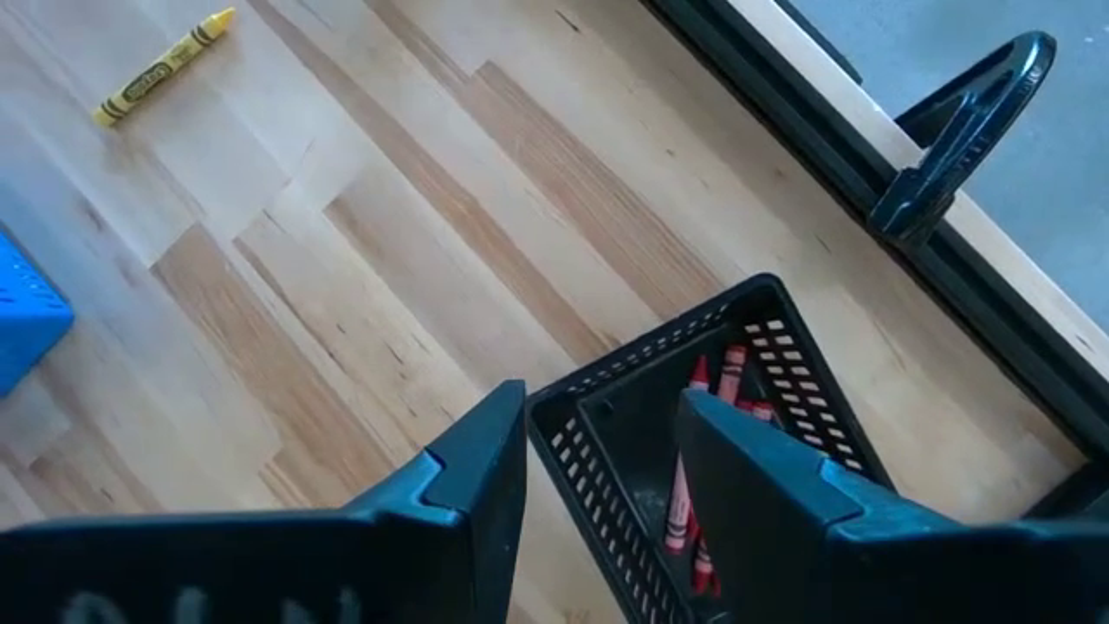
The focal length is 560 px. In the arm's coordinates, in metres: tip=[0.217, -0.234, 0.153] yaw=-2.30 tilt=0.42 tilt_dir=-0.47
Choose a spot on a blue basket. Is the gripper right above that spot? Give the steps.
Blue basket: pixel (37, 314)
Going straight down, the gripper lands at: (622, 370)
Error right in the picture ≈ -0.283 m
Error up in the picture ≈ 0.024 m
Picture right, in the arm's axes = (cos(yaw), sin(yaw)) = (cos(-2.30), sin(-2.30)) = (-0.666, -0.746)
Picture up, in the arm's axes = (-sin(yaw), cos(yaw)) = (0.746, -0.666)
Move = error right × picture right + error up × picture up = -0.283 × (-0.666, -0.746) + 0.024 × (0.746, -0.666) = (0.206, 0.195) m
Goal = tip + move = (0.217, -0.234) + (0.206, 0.195) = (0.423, -0.039) m
Length of the move = √(0.206² + 0.195²) = 0.284 m
Lined up (within 0.02 m)? 0.284 ≥ 0.02, so no
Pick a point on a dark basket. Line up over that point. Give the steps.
Dark basket: pixel (602, 413)
Going straight down, the gripper lands at: (622, 370)
Error right in the picture ≈ -0.010 m
Error up in the picture ≈ -0.022 m
Picture right, in the arm's axes = (cos(yaw), sin(yaw)) = (cos(-2.30), sin(-2.30)) = (-0.666, -0.746)
Picture up, in the arm's axes = (-sin(yaw), cos(yaw)) = (0.746, -0.666)
Move = error right × picture right + error up × picture up = -0.010 × (-0.666, -0.746) + (-0.022) × (0.746, -0.666) = (-0.010, 0.022) m
Goal = tip + move = (0.217, -0.234) + (-0.010, 0.022) = (0.207, -0.212) m
Length of the move = √((-0.010)² + 0.022²) = 0.024 m
Lined up to begin with (within 0.02 m)? 0.024 ≥ 0.02, so no
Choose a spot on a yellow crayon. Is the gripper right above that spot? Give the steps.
Yellow crayon: pixel (205, 33)
Going straight down, the gripper lands at: (622, 370)
Error right in the picture ≈ -0.214 m
Error up in the picture ≈ 0.170 m
Picture right, in the arm's axes = (cos(yaw), sin(yaw)) = (cos(-2.30), sin(-2.30)) = (-0.666, -0.746)
Picture up, in the arm's axes = (-sin(yaw), cos(yaw)) = (0.746, -0.666)
Move = error right × picture right + error up × picture up = -0.214 × (-0.666, -0.746) + 0.170 × (0.746, -0.666) = (0.269, 0.046) m
Goal = tip + move = (0.217, -0.234) + (0.269, 0.046) = (0.486, -0.188) m
Length of the move = √(0.269² + 0.046²) = 0.273 m
Lined up (within 0.02 m)? 0.273 ≥ 0.02, so no
